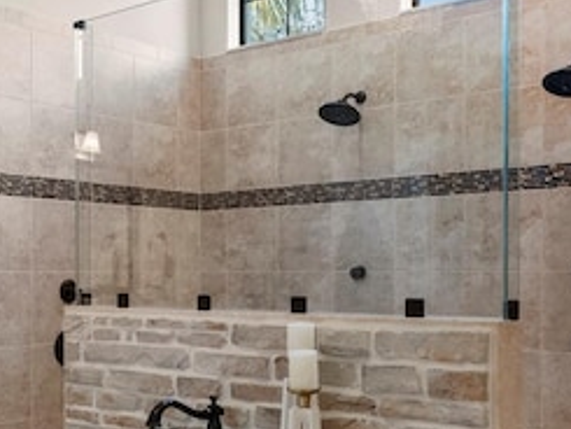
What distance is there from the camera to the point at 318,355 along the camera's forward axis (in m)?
2.43

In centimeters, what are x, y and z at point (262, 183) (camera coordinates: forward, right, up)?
(291, -8, 9)

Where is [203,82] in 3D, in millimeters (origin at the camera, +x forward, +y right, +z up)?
(3040, -267, 419)

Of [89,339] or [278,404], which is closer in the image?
[278,404]

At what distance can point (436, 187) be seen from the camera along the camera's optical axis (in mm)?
2521

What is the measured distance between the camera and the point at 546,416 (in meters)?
3.38

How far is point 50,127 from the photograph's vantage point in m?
3.59

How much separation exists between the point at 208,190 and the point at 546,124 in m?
1.23

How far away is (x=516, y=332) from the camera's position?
7.64 feet

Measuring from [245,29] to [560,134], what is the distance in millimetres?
1154

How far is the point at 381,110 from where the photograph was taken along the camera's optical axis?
2.65 m

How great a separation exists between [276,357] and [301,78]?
872mm

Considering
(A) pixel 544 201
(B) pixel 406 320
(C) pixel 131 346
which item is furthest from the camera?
(A) pixel 544 201

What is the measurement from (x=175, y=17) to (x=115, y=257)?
2.72ft

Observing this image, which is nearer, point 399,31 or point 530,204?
point 399,31

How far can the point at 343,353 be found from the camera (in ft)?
8.02

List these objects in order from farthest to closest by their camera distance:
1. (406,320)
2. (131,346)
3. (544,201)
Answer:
1. (544,201)
2. (131,346)
3. (406,320)

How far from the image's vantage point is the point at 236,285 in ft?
9.34

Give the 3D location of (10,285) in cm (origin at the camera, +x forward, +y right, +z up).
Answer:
(338, -102, -26)

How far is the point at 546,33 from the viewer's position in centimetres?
344

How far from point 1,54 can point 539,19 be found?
6.31 feet

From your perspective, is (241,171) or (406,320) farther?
(241,171)

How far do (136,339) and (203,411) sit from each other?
390 millimetres
